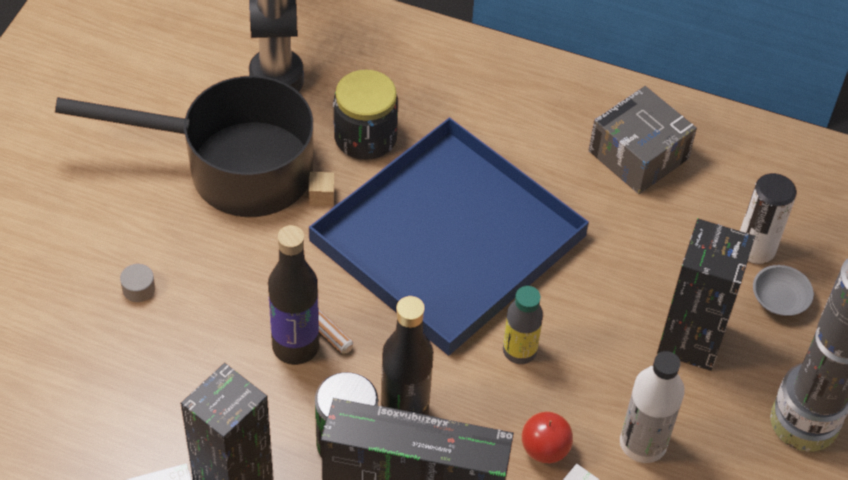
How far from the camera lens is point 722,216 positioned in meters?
2.22

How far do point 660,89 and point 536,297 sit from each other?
50.7 centimetres

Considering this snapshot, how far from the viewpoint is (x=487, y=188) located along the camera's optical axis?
2.23 m

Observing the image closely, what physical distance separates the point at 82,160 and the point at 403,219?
0.45 meters

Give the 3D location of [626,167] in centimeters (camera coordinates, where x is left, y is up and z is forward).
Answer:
(-27.4, 9.8, 222.4)

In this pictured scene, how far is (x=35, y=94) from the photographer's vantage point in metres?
2.30

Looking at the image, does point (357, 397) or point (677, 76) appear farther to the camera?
point (677, 76)

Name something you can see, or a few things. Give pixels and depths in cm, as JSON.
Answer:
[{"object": "jar", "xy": [365, 114], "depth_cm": 217.7}, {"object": "bottle", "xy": [523, 326], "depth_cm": 200.1}]

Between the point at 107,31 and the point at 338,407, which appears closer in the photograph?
the point at 338,407

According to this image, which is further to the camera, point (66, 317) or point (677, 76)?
point (677, 76)

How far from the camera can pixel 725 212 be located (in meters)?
2.23

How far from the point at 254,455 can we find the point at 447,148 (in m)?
0.59

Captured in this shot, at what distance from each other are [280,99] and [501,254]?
1.210 ft

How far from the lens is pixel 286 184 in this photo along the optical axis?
84.95 inches

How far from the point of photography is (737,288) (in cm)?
192.7

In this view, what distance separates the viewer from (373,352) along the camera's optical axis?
2071mm

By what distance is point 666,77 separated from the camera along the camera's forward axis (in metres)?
3.49

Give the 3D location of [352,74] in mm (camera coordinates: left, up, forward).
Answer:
(96, 223, 2216)
